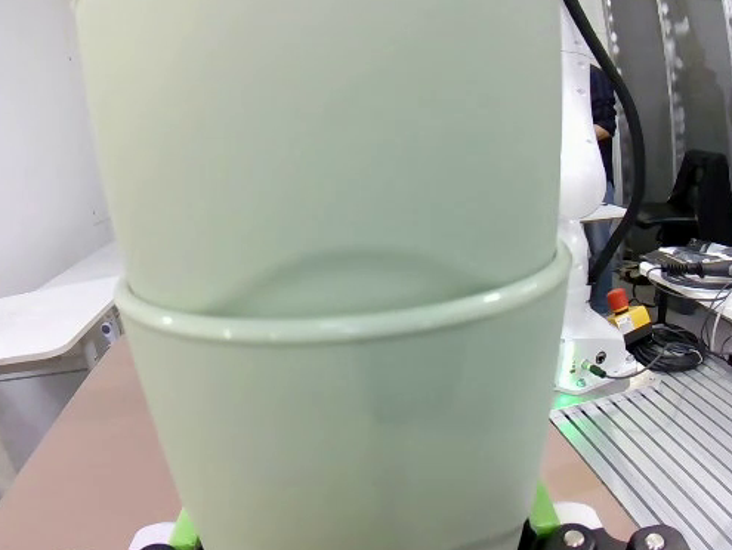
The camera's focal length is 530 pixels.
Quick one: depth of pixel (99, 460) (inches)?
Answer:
Roughly 21.0 in from the viewpoint.
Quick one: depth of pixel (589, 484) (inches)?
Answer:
Roughly 16.6 in from the viewpoint.
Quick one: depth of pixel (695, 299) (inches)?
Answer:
Roughly 35.7 in from the viewpoint.
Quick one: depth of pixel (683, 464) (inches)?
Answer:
Roughly 23.9 in from the viewpoint.
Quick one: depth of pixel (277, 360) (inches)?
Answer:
Roughly 2.5 in from the viewpoint.
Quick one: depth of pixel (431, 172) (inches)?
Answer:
Roughly 2.4 in from the viewpoint.
